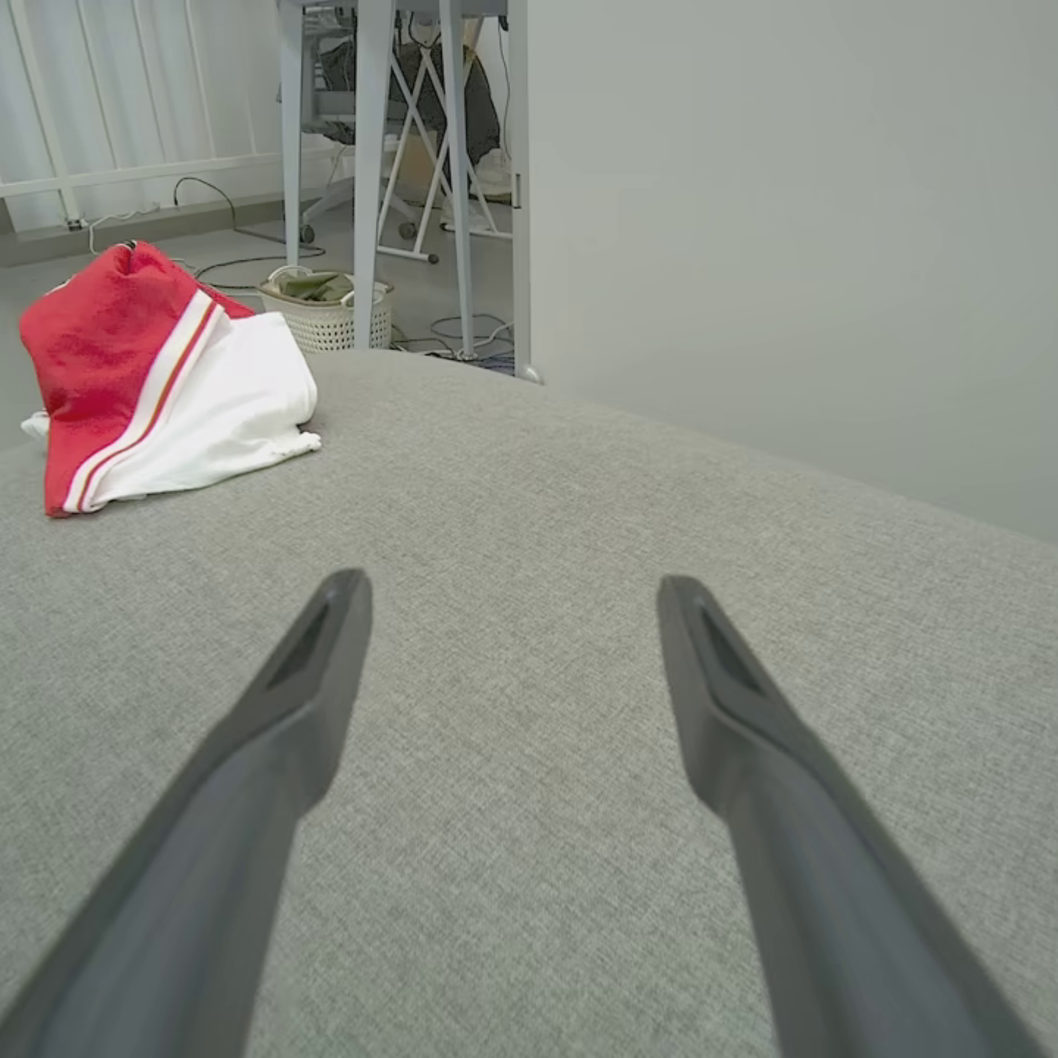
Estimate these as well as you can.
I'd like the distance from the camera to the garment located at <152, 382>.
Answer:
40.2 cm
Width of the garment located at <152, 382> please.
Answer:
14.4 cm
